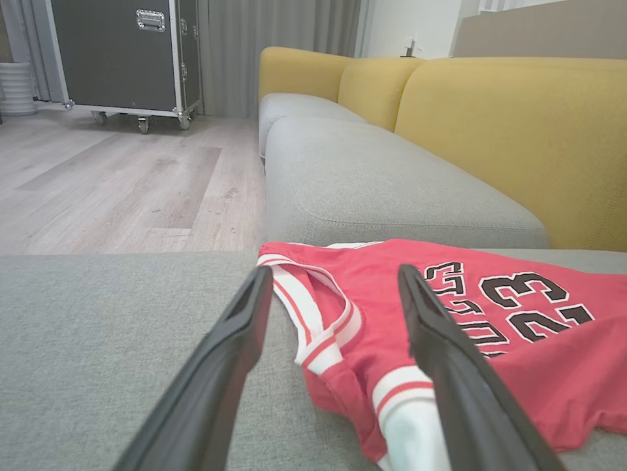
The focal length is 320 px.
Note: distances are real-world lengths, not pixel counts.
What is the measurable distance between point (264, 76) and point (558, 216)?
7.770 feet

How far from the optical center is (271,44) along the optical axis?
309.4 centimetres

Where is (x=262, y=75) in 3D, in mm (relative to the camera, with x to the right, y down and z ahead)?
(-394, -1234, 2526)

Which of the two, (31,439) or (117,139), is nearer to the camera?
(31,439)

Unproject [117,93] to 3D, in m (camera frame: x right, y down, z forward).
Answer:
(-1.264, -0.916, 2.128)

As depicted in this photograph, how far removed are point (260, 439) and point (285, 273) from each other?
13.9cm

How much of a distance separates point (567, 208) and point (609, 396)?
1.975ft

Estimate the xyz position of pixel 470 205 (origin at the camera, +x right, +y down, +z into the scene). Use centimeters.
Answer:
(31.5, -6.0, 62.4)

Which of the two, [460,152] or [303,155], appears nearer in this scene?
[303,155]

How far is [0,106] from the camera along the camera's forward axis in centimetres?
228.5

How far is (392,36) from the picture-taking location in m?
2.316

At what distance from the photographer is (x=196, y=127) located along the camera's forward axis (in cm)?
261.1

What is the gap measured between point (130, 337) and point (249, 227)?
0.991 m

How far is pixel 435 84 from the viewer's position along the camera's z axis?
1.208m

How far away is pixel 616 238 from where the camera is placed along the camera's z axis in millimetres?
593

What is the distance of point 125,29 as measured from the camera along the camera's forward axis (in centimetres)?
198.2

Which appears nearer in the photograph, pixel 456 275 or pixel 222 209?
pixel 456 275

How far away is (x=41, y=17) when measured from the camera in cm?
267.5

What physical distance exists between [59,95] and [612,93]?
12.525ft

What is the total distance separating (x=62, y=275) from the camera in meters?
0.288

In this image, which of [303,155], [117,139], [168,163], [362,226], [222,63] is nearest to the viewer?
[362,226]

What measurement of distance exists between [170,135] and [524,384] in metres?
2.544

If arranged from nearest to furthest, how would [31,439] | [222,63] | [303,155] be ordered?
[31,439] → [303,155] → [222,63]
